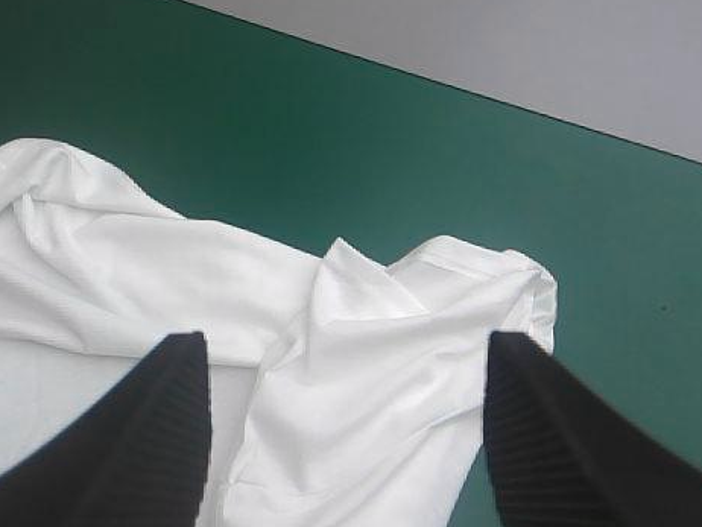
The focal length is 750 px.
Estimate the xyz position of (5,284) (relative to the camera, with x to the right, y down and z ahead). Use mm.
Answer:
(-253, 15, 552)

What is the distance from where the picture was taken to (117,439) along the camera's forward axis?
0.088 m

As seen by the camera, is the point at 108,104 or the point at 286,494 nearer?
the point at 286,494

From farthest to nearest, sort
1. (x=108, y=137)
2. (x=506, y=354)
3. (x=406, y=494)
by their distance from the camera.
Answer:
(x=108, y=137), (x=406, y=494), (x=506, y=354)

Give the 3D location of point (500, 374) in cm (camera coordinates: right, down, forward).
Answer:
(2.2, 1.6, 11.3)

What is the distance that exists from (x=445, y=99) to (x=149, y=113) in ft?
0.861

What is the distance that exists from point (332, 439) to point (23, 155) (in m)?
0.331

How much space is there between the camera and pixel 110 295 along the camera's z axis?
1.793ft

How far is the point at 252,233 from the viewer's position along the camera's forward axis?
1.839 feet

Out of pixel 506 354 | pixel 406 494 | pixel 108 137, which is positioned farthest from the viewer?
pixel 108 137

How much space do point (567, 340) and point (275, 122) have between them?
11.75 inches

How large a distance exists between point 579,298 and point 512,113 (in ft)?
0.596

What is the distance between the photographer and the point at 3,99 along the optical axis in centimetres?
65.5

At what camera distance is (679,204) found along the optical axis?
0.606 metres

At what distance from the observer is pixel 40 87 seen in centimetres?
66.3

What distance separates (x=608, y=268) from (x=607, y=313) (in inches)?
1.52

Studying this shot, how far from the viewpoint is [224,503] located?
48.4 cm

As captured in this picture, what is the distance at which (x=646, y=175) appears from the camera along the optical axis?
620 mm

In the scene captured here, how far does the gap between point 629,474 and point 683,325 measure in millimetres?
517

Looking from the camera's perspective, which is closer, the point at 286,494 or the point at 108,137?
the point at 286,494

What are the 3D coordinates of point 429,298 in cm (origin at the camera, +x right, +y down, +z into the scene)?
(5.5, 2.4, 53.3)

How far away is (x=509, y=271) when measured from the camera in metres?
0.558
